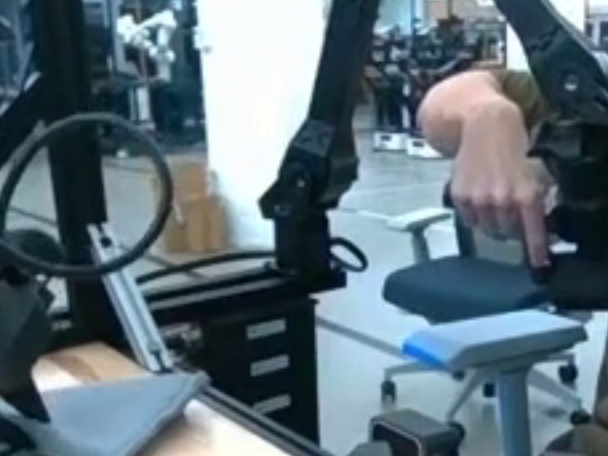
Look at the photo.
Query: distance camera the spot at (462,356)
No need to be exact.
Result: Roughly 103 centimeters from the viewpoint.
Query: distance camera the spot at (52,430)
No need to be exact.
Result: Roughly 56 centimeters from the viewpoint.
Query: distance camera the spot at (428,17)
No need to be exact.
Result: Roughly 407 centimeters from the viewpoint.
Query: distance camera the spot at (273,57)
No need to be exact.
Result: Roughly 414 centimeters from the viewpoint.
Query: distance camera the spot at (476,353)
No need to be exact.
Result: Roughly 104 centimeters from the viewpoint.
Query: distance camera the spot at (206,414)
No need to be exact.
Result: Roughly 64 centimeters from the viewpoint.
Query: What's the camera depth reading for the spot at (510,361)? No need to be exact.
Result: 107 centimeters from the camera.
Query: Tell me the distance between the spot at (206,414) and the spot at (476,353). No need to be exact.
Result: Looks like 49 centimeters.
